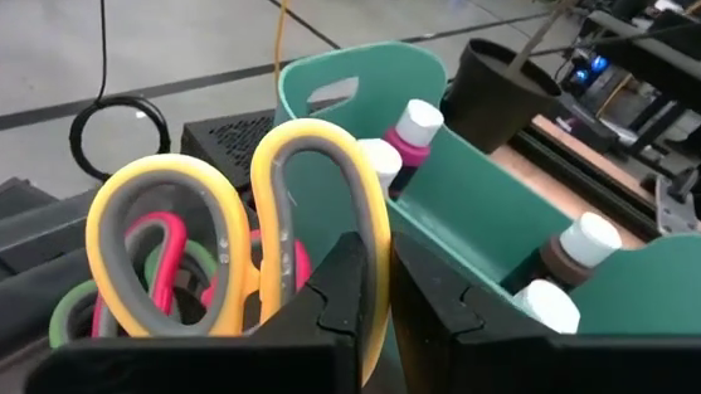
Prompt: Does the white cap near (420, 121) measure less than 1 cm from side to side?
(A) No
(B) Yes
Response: A

